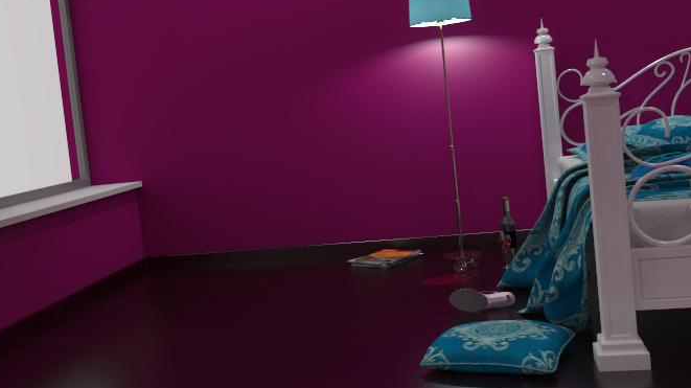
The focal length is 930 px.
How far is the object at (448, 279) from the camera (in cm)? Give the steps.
Endpoints: (424, 283), (465, 276)
Real size ~ 18.5 cm
Size in the image = sqrt((465 - 424)**2 + (283 - 276)**2) = 42 px
Distance = focal length * real size / size in the image = 930 * 18.5 / 42 = 409.6 cm
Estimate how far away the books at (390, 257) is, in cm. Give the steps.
Endpoints: (348, 261), (422, 254)
Real size ~ 38.1 cm
Size in the image = sqrt((422 - 348)**2 + (261 - 254)**2) = 74 px
Distance = focal length * real size / size in the image = 930 * 38.1 / 74 = 478.8 cm
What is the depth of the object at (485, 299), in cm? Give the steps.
Endpoints: (449, 297), (514, 302)
Real size ~ 24.7 cm
Size in the image = sqrt((514 - 449)**2 + (302 - 297)**2) = 65 px
Distance = focal length * real size / size in the image = 930 * 24.7 / 65 = 353.4 cm
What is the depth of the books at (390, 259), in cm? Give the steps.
Endpoints: (348, 261), (421, 256)
Real size ~ 37.4 cm
Size in the image = sqrt((421 - 348)**2 + (261 - 256)**2) = 73 px
Distance = focal length * real size / size in the image = 930 * 37.4 / 73 = 476.5 cm
